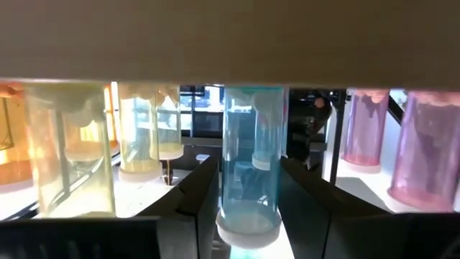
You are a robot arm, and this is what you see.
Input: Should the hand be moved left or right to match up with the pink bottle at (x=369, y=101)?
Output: Right
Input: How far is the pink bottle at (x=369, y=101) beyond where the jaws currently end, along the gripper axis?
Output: 62 mm
